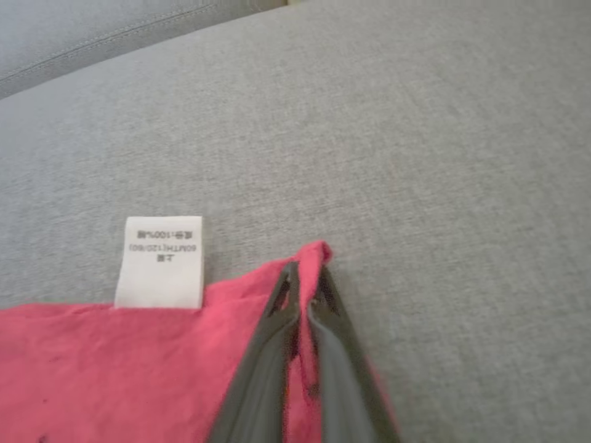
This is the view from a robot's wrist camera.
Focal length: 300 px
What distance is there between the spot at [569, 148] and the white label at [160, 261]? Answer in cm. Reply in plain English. The spot at [569, 148] and the white label at [160, 261] sit about 16.8 centimetres from each other.
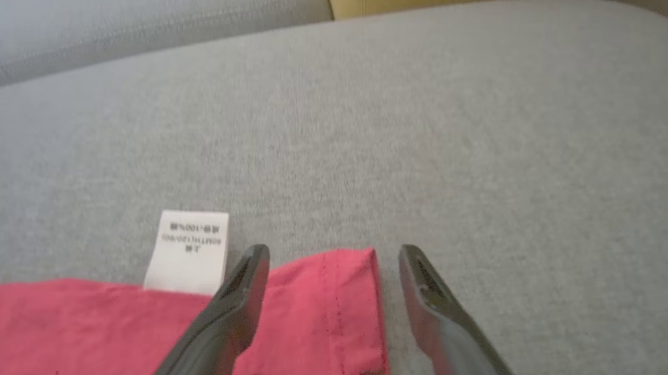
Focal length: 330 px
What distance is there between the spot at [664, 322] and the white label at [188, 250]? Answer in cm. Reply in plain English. The spot at [664, 322] and the white label at [188, 250] sit about 17.9 centimetres from each other.
